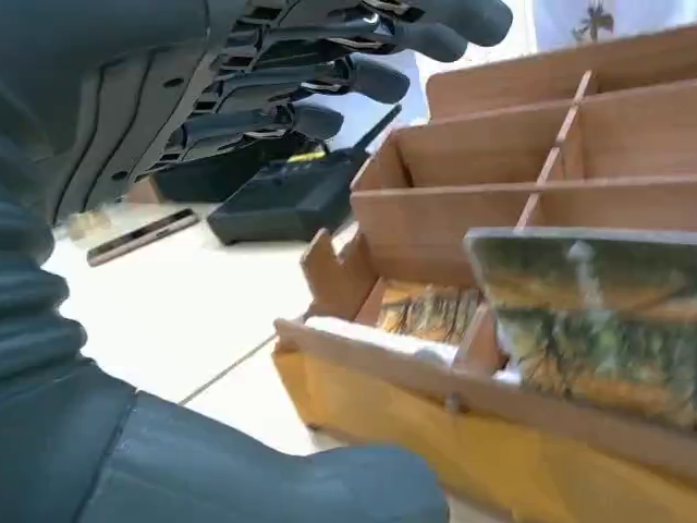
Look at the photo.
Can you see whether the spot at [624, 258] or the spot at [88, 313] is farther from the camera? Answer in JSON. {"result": "spot at [88, 313]"}
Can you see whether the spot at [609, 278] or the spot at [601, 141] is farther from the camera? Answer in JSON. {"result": "spot at [601, 141]"}
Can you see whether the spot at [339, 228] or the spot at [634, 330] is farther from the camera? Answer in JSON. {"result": "spot at [339, 228]"}
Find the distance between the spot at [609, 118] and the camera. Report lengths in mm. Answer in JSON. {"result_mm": 190}
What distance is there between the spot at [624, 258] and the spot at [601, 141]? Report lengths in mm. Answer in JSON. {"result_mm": 135}
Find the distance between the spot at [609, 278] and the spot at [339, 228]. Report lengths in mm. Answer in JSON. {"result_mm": 411}
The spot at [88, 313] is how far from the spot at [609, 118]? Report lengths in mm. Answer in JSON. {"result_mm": 513}
